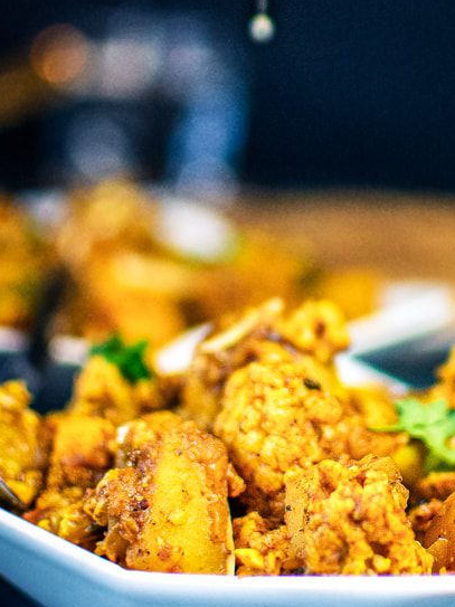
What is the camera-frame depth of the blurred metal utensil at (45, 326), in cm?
72.6
